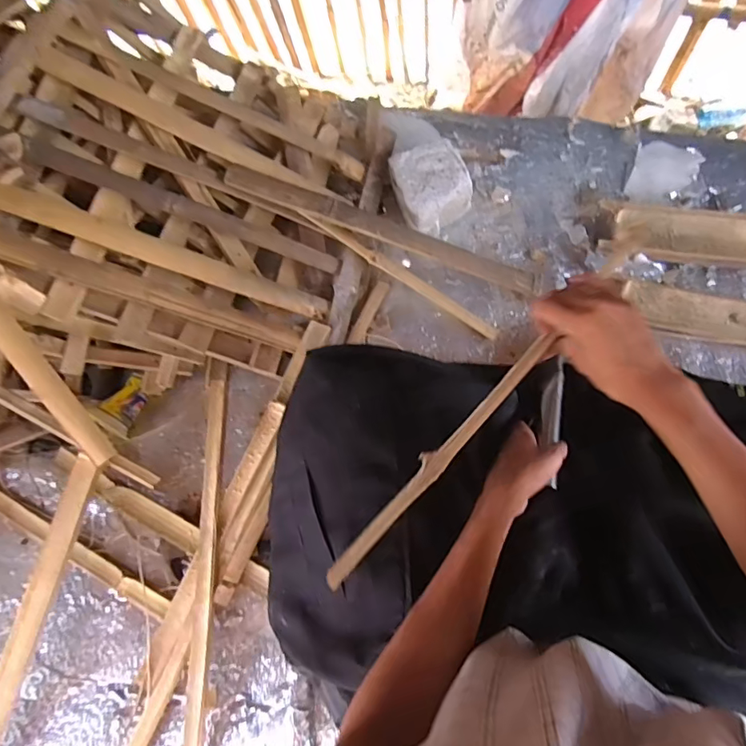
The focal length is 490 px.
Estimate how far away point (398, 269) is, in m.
0.77
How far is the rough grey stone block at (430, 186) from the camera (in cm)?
83.4
